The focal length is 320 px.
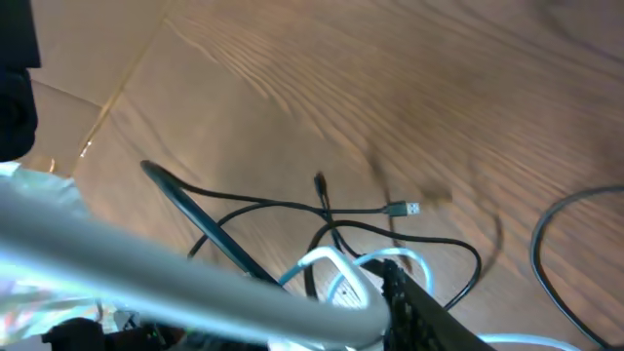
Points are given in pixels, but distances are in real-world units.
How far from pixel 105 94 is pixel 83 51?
0.107m

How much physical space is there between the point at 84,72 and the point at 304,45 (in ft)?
1.884

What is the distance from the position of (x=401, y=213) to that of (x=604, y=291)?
0.176 m

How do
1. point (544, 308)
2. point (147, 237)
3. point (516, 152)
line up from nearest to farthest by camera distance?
1. point (544, 308)
2. point (516, 152)
3. point (147, 237)

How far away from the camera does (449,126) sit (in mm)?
346

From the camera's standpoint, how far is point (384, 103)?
0.391m

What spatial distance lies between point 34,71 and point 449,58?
2.675 feet

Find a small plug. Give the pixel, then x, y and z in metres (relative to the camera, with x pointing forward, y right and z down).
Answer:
[402,209], at (0.353, 0.104, 0.039)

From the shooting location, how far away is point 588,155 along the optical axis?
27.9 centimetres

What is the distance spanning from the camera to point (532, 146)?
30.2 cm

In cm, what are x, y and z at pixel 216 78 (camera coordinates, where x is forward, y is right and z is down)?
(56.8, -16.6, -17.2)

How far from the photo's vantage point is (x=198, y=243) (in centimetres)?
50.1

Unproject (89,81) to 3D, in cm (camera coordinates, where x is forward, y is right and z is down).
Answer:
(74.3, -52.1, -22.0)

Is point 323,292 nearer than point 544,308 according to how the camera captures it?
No

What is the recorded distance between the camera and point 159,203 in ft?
1.906

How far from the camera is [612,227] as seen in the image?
10.31 inches

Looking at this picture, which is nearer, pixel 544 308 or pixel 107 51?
pixel 544 308

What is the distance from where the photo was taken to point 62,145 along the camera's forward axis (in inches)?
30.85

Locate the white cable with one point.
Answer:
(195, 273)
